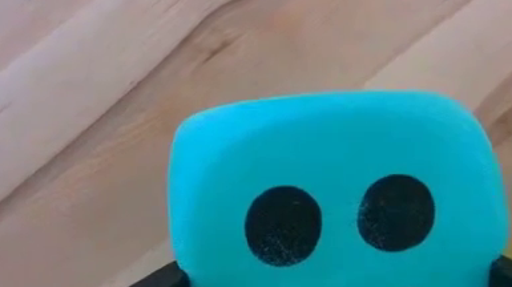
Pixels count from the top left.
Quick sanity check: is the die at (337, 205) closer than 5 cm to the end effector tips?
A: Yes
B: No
A

